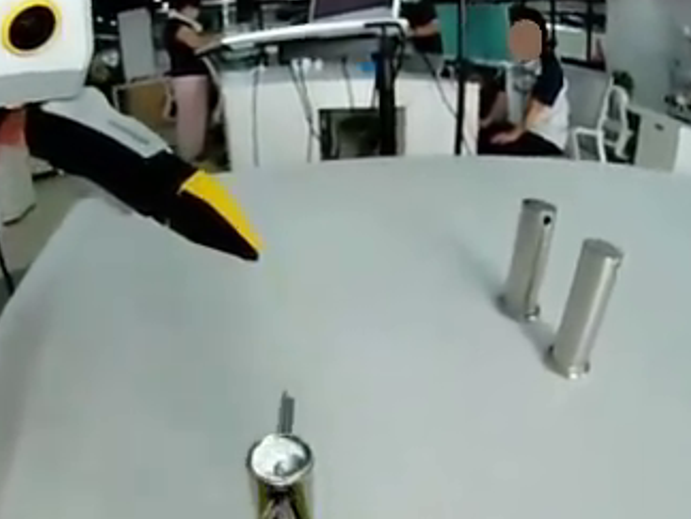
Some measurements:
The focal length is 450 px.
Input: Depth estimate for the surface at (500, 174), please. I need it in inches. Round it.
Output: ~20 in
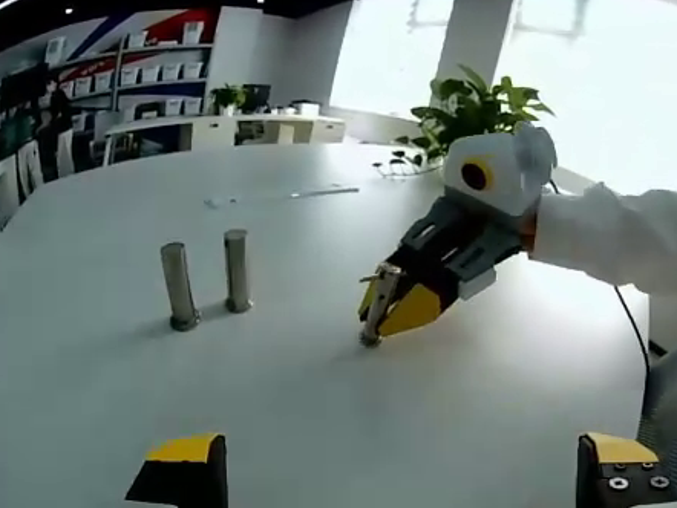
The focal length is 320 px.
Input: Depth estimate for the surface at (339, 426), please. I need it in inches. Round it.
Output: ~7 in
